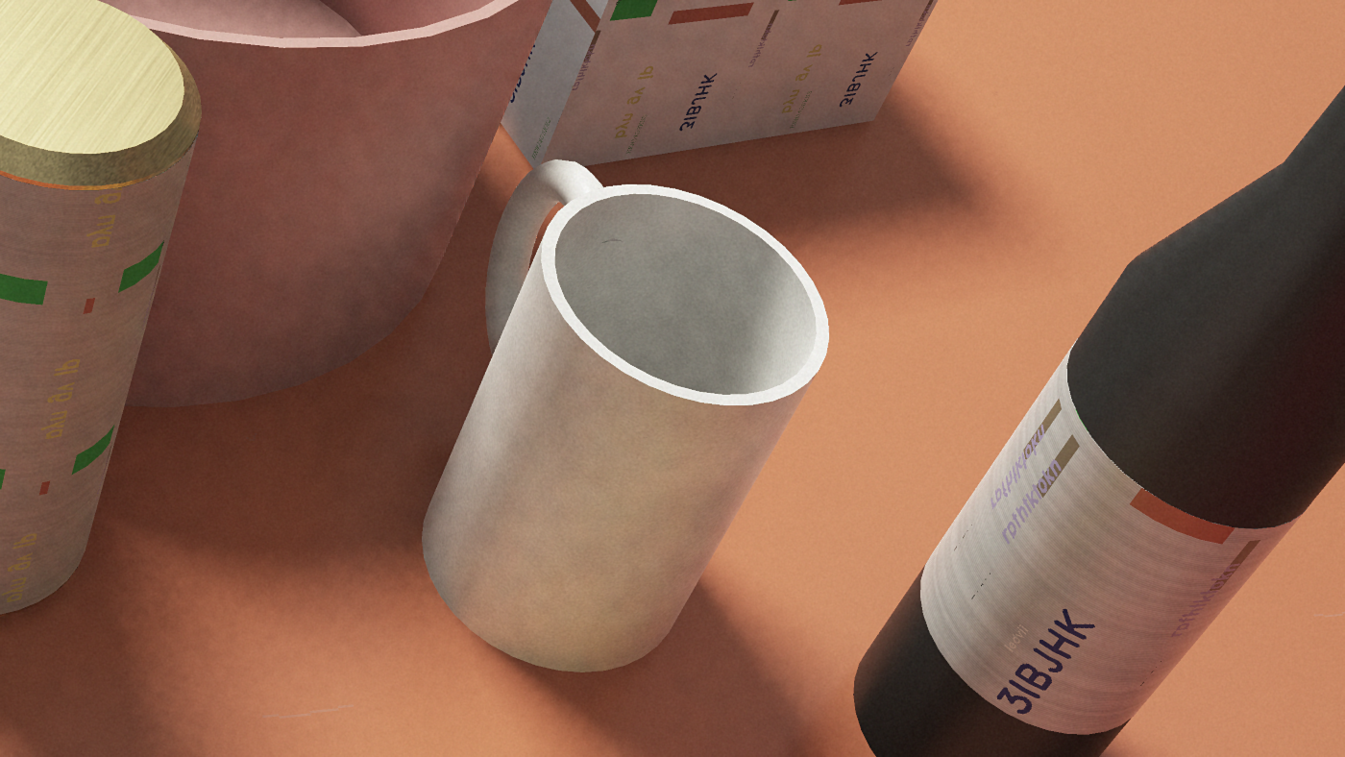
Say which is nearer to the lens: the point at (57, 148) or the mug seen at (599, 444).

point at (57, 148)

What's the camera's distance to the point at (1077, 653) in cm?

49.1

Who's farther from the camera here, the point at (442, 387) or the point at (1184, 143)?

point at (1184, 143)

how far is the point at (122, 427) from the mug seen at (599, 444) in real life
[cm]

12.7

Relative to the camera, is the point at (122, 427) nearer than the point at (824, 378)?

Yes

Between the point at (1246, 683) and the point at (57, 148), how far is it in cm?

35.8

